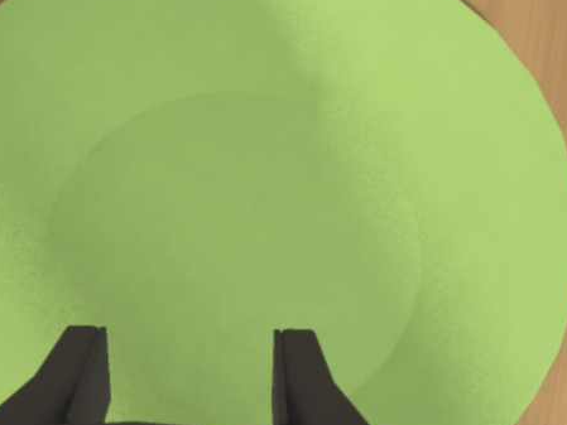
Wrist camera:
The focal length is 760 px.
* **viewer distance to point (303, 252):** 283 mm
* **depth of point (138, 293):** 283 mm
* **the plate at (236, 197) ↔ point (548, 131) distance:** 107 mm
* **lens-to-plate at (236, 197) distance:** 272 mm
